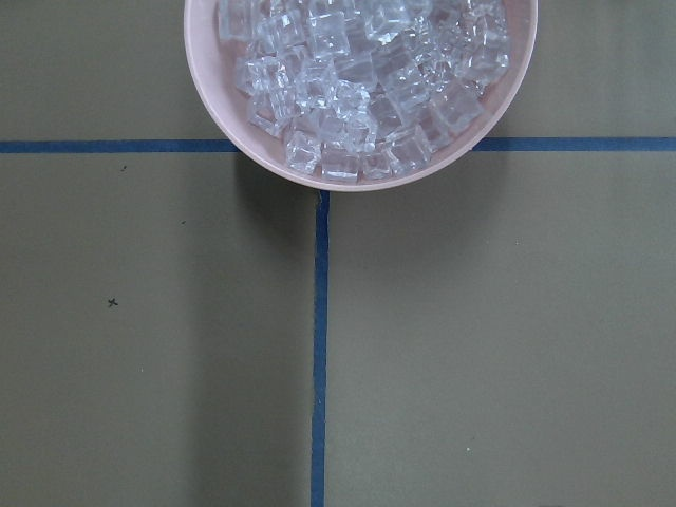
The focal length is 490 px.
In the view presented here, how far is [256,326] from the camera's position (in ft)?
1.243

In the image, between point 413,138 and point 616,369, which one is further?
point 616,369

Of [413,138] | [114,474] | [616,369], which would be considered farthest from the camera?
[114,474]

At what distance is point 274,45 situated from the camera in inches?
12.68

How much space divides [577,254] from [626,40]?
0.162 metres

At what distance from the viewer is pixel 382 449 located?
0.369 meters

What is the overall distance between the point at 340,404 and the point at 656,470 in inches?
9.23

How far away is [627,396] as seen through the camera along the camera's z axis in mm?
356

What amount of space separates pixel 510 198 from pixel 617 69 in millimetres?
122

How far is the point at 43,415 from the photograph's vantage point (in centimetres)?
39.3

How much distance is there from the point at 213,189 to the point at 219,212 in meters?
0.019

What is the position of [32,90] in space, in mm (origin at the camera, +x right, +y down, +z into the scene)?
(-251, -132, 397)

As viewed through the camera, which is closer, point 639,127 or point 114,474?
point 639,127

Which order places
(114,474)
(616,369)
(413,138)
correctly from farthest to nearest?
(114,474)
(616,369)
(413,138)

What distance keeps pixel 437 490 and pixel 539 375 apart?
11.5cm

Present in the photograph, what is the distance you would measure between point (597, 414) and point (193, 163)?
0.359m

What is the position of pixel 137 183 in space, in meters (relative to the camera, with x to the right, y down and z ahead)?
(-0.160, -0.055, 0.389)

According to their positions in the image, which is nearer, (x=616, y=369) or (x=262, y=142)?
(x=262, y=142)

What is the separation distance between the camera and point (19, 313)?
39.6cm

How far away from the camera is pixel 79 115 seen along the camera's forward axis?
15.50 inches

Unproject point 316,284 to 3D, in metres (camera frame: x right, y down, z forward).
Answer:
(-0.018, 0.025, 0.375)

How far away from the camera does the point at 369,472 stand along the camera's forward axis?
0.370 m

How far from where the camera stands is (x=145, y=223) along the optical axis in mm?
388
